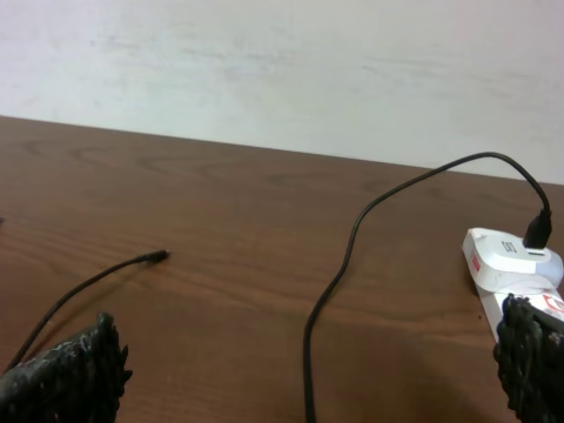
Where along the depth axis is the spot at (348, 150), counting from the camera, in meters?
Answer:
I'd estimate 0.606 m.
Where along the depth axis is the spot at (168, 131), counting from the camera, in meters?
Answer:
I'd estimate 0.654 m.
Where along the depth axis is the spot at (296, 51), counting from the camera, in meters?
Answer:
I'd estimate 0.547 m.
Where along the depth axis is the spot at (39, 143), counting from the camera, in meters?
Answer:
I'd estimate 0.615 m.
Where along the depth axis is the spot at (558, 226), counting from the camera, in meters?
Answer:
I'd estimate 0.457 m.
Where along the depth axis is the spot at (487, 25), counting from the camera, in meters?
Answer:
I'd estimate 0.484 m.
